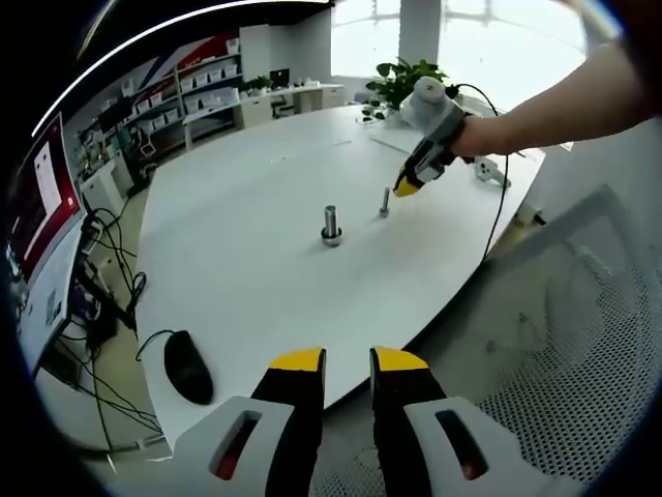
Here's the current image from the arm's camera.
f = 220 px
<question>What is the depth value of the black computer mouse at x=186, y=366?</question>
<answer>20.4 cm.</answer>
<question>Is pixel x=356, y=197 in front of pixel x=212, y=93, as seen from the camera? Yes or no?</question>
<answer>Yes.</answer>
<question>what is distance of pixel x=493, y=171 to the camera</question>
<answer>52.4 cm.</answer>
